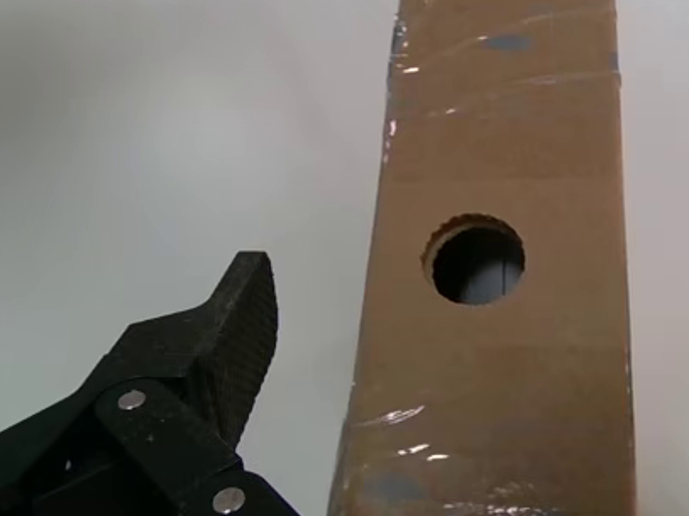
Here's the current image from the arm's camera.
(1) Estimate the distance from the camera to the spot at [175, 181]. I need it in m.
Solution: 0.475 m.
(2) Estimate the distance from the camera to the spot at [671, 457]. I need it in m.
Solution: 0.343 m.
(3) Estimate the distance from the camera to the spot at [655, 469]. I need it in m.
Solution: 0.343 m.
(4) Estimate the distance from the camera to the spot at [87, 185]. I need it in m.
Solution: 0.490 m.
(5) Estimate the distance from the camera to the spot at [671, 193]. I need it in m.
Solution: 0.392 m.
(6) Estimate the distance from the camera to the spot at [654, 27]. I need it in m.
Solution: 0.434 m.
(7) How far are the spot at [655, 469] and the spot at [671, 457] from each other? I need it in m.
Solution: 0.010 m.
